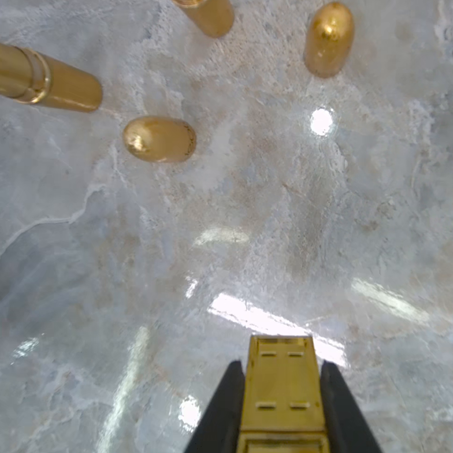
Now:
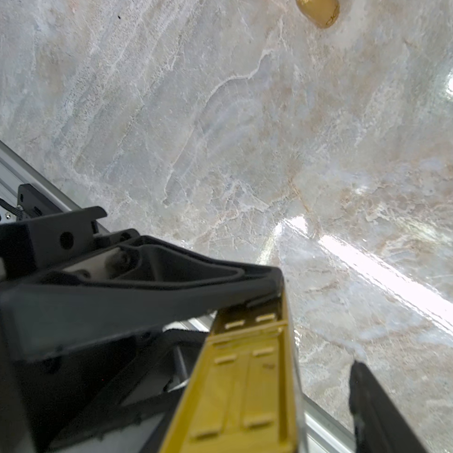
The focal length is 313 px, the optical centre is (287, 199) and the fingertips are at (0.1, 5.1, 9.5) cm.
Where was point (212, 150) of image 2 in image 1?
[18, 325]
